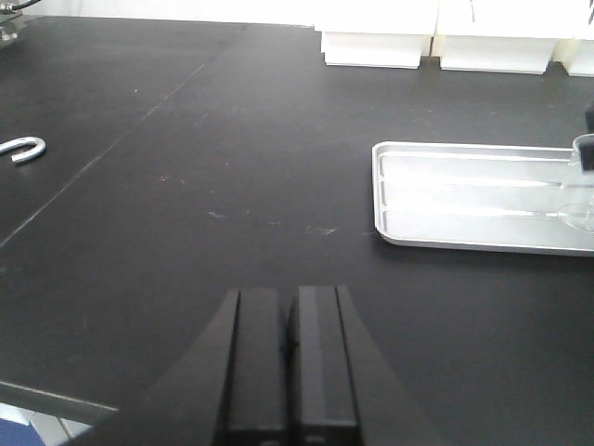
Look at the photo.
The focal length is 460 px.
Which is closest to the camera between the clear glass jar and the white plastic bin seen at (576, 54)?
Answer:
clear glass jar
